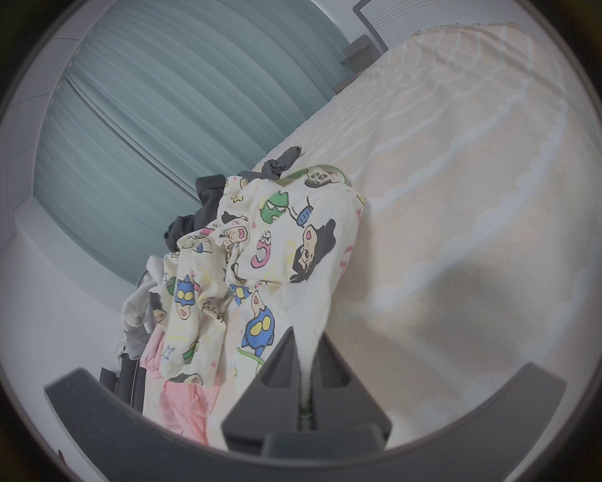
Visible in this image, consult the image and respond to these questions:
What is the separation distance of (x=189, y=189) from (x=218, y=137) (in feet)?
1.52

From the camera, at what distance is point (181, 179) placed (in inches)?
40.94

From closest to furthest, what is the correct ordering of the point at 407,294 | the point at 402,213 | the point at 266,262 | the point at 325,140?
the point at 407,294, the point at 402,213, the point at 266,262, the point at 325,140

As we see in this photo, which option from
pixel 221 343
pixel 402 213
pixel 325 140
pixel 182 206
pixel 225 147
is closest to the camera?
pixel 402 213

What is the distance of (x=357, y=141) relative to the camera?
0.788ft

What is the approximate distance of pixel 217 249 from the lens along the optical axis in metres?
0.23

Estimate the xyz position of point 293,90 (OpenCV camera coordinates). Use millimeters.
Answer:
(-47, -1064, 894)

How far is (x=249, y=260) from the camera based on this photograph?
0.586ft

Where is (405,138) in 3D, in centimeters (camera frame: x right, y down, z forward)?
(13.3, -13.0, 16.1)

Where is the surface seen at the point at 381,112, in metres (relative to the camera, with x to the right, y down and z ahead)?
(0.161, -0.255, 0.247)

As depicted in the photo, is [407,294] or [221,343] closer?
[407,294]

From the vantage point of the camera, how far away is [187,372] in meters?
0.14

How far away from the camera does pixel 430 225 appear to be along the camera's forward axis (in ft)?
0.32

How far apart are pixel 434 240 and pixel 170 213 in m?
1.64

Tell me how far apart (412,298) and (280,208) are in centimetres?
14.1

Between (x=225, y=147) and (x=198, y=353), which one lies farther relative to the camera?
(x=225, y=147)

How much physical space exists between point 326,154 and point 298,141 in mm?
330

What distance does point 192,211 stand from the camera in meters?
1.21

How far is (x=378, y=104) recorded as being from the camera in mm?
280

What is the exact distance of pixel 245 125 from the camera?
0.96m

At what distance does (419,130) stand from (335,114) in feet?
1.39

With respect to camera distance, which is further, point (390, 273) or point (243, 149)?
point (243, 149)
